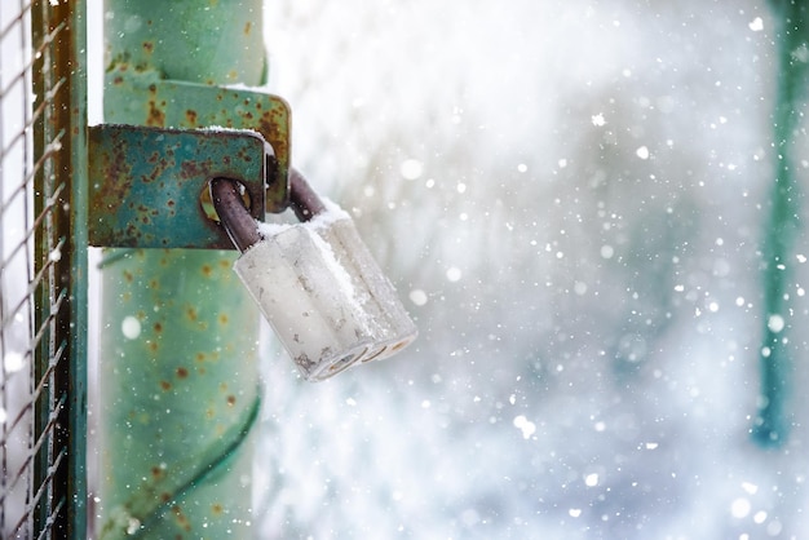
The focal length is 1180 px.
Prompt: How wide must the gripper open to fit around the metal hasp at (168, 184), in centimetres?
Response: Roughly 4.0 cm.

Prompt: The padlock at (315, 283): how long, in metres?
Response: 0.078 m or so.

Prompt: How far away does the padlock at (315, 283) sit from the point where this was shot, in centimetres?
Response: Maybe 38.8 cm.

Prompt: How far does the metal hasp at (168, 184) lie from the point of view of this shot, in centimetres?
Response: Around 39.1 cm.

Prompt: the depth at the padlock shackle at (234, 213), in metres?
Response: The depth is 0.393 m.

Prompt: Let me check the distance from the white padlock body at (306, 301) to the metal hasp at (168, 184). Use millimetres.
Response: About 60 mm apart.

